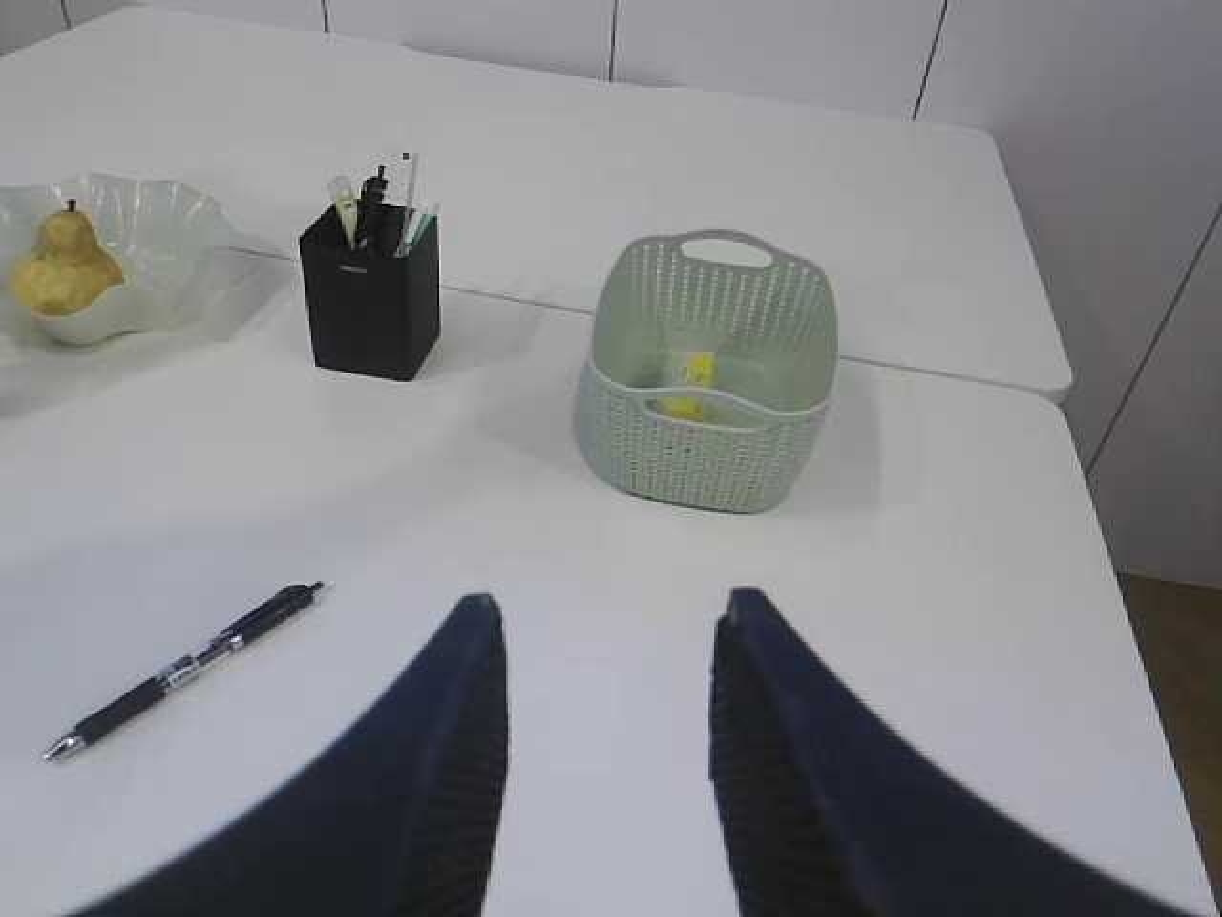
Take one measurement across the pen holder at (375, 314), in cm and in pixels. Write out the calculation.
Physical span ≈ 9.3 cm
Opposite edges: (306, 294), (438, 294)
Apparent span = 438 - 306 = 132 px
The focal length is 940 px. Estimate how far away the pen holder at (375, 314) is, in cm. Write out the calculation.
Distance = focal length × physical span / apparent span = 940 × 9.3 / 132 = 66.2 cm
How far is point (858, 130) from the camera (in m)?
1.145
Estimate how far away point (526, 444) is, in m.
0.638
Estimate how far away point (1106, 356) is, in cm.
133.0
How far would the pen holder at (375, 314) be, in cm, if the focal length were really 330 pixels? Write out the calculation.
Distance = focal length × physical span / apparent span = 330 × 9.3 / 132 = 23.3 cm
